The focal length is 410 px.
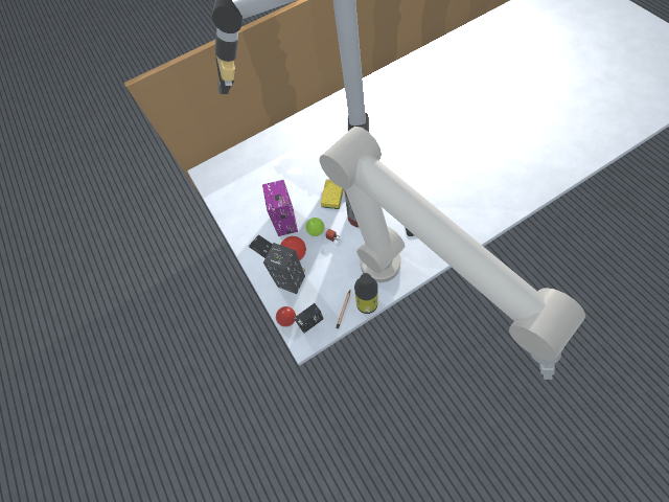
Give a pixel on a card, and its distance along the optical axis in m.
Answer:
(260, 246), 1.342 m

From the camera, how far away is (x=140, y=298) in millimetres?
2282

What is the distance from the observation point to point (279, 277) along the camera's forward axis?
117.0 cm

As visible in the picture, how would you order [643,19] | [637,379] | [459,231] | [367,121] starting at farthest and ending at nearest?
[637,379] → [643,19] → [367,121] → [459,231]

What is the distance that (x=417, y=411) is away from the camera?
190.1 cm

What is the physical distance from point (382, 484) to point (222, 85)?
170.5 cm

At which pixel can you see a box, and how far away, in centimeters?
[308, 318], 113.5 centimeters

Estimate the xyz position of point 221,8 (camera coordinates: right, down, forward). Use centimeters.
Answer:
(-27.4, -58.5, 98.5)

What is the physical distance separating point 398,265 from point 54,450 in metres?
1.942

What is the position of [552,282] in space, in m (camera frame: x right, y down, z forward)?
(1.130, 0.165, 2.113)

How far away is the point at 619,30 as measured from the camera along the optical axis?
1.630 m

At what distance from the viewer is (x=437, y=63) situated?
1640 mm

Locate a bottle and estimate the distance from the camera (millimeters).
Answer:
(366, 293), 1074 millimeters

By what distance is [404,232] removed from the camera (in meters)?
1.318

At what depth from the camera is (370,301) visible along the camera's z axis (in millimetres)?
1116

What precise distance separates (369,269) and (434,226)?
43.4 cm

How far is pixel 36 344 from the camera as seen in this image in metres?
2.216

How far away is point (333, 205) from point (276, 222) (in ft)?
0.686

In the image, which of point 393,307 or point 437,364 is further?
point 393,307

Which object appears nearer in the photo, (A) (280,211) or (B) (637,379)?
(A) (280,211)
